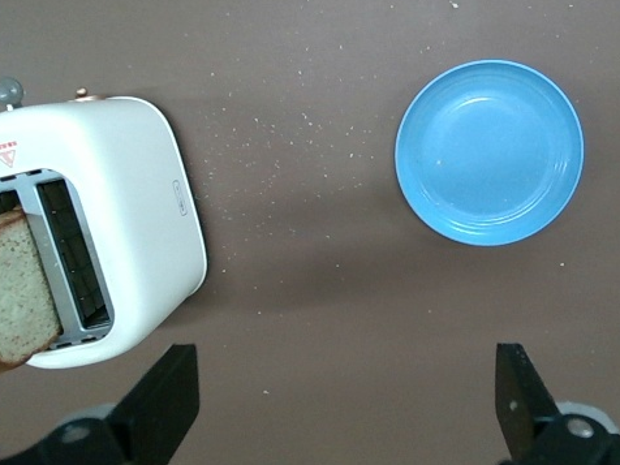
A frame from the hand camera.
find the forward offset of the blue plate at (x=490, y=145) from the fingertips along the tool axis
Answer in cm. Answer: 38.7 cm.
